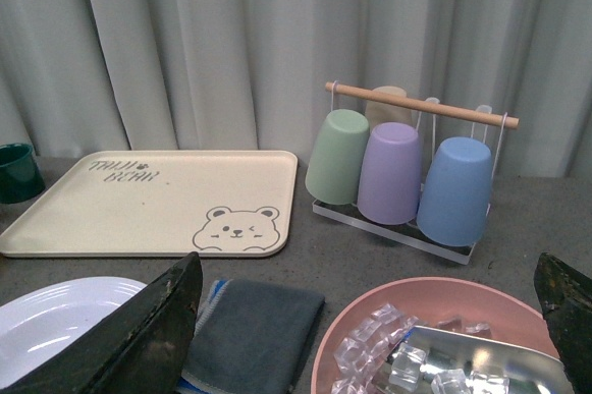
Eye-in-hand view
range to the pink bowl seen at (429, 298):
35.1 cm
hand lateral shift for the pink bowl:
right by 8.1 cm
wrist cam up-down from the gripper axis to the pink bowl:
down by 20.1 cm
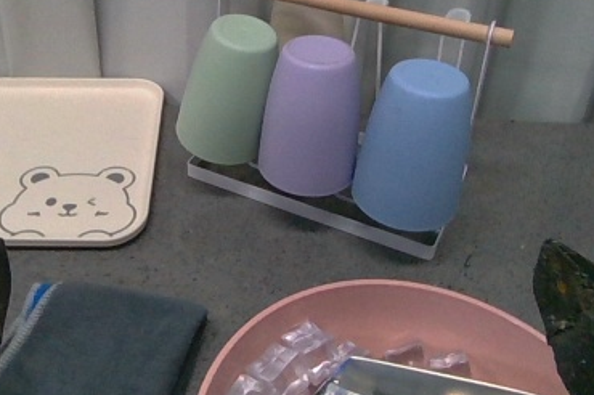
range to the pink bowl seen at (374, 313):
35.0 cm
hand lateral shift for the pink bowl:
right by 8.4 cm
wrist cam up-down from the gripper axis to the pink bowl:
down by 20.1 cm
